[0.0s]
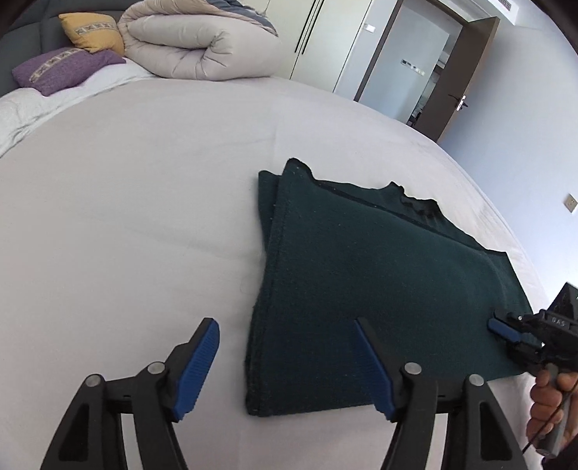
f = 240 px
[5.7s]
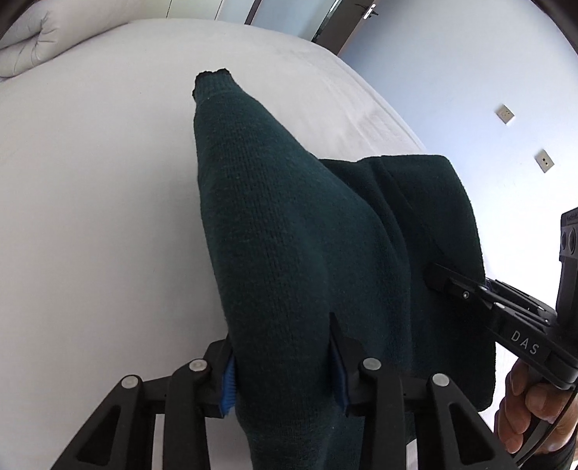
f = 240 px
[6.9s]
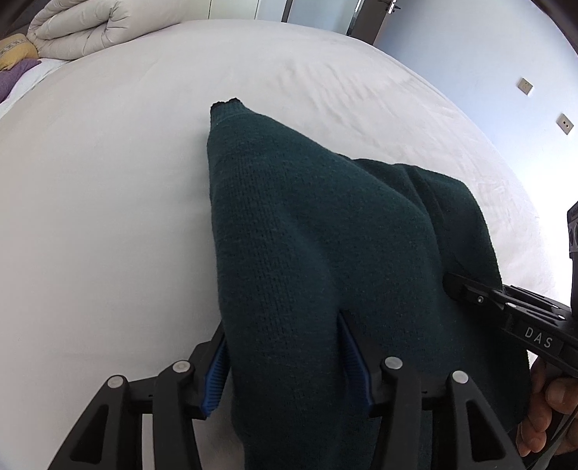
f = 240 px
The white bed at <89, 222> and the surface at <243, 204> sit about 5.1 inches from each other.
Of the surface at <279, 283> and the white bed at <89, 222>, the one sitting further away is the white bed at <89, 222>.
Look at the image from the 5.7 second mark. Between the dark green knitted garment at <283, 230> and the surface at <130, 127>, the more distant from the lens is the surface at <130, 127>.
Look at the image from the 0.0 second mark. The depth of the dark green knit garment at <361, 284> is 7.7 inches.
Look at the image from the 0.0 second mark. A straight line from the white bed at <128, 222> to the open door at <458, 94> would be 98.8 inches long.
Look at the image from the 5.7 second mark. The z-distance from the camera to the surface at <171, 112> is 11.1 inches.
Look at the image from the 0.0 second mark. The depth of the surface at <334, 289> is 7.3 inches.
